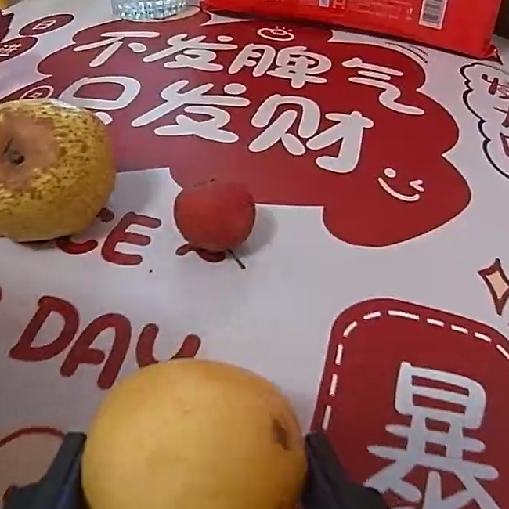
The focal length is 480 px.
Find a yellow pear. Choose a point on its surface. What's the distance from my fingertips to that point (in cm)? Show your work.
Where the fingertips would meet: at (199, 451), depth ≈ 12.9 cm
Yellow pear: at (194, 470), depth ≈ 8.6 cm
Forward = object depth − fingertip depth = 8.6 − 12.9 = -4.3 cm
Right of the fingertips ≈ -0.1 cm
Down from the fingertips ≈ -0.8 cm
Distance = √(forward² + right² + down²) = √((-4.3)² + (-0.1)² + (-0.8)²) = 4.4 cm
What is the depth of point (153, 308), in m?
0.187
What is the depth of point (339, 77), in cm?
30.4
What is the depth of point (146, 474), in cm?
8.8
